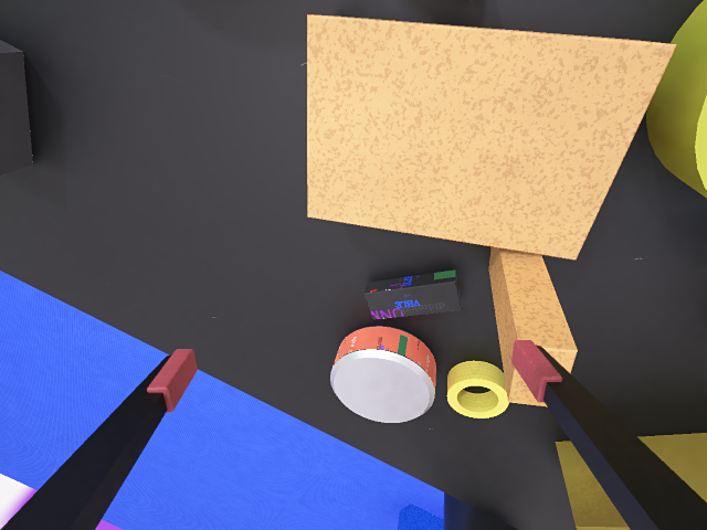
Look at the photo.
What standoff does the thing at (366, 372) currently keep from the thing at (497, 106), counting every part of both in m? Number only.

0.106

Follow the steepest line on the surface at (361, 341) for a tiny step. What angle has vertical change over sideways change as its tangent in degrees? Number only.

90

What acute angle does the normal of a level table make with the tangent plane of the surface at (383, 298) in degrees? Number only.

90

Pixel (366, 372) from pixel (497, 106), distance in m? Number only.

0.205

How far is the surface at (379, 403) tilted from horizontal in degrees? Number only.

0

